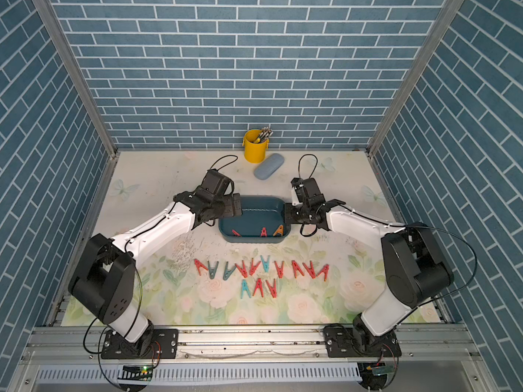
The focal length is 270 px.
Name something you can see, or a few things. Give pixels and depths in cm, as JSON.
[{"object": "yellow metal bucket", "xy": [255, 150], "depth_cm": 114.2}, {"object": "pens in bucket", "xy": [266, 133], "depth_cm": 105.9}]
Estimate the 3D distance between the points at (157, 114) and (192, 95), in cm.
18.0
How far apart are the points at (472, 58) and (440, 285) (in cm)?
66.0
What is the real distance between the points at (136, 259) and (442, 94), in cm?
100.0
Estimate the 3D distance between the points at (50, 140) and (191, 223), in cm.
57.5
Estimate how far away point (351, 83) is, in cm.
101.5
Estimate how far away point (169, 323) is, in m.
0.789
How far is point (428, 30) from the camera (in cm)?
87.7
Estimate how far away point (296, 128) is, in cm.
118.5
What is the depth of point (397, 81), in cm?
101.5
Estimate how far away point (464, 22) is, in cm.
77.9
